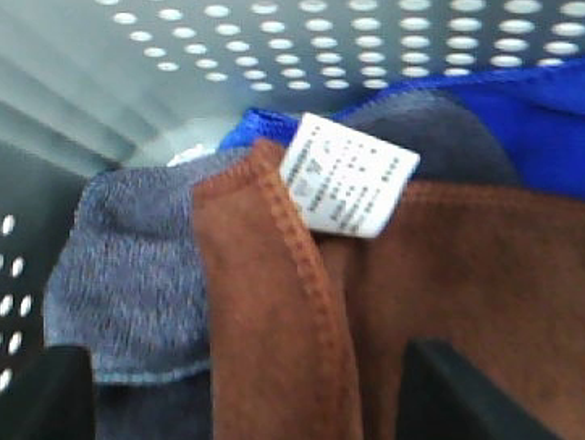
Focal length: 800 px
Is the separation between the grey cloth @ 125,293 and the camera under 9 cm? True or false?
false

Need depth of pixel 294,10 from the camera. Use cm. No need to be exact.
17 cm

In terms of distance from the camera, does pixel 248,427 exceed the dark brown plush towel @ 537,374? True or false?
false

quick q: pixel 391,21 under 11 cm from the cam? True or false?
false

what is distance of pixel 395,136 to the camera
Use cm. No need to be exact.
20 cm

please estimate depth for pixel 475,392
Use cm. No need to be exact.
10 cm

